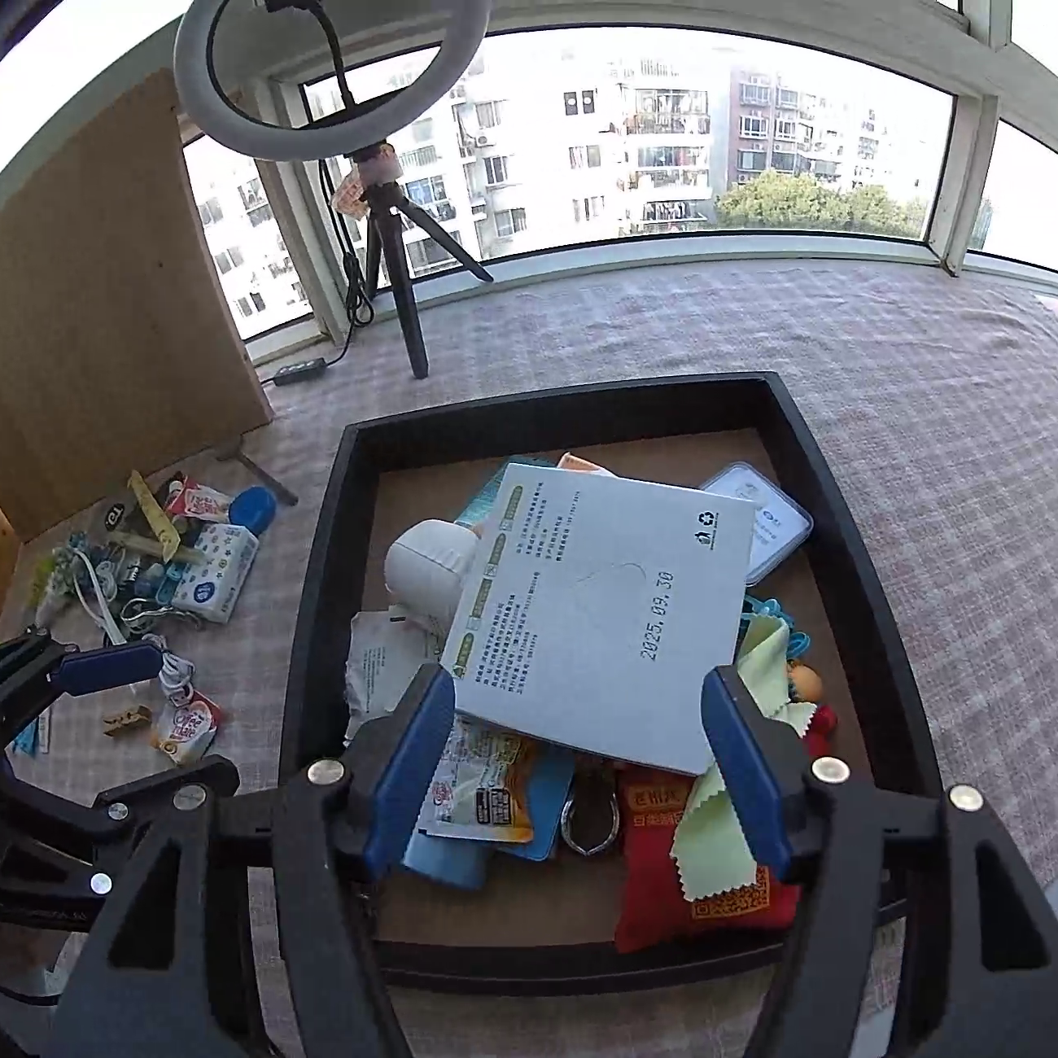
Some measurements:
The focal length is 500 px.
Input: To pick up the white box near (599, 608), how wide is it across? [centimeters] Just the number.
Output: 11.4
Input: The tripod near (382, 196) vs the white box near (599, 608), which is nearer the lens?
Output: white box
Input: Tell me which of the black tray near (613, 413) and the red pouch near (653, 909) is more distant from the lens.
Output: black tray
Input: If you measured straight from the black tray near (613, 413) to the red pouch near (653, 909) with a ruler, what would you get? [centimeters] Just the number.
Output: 29.2
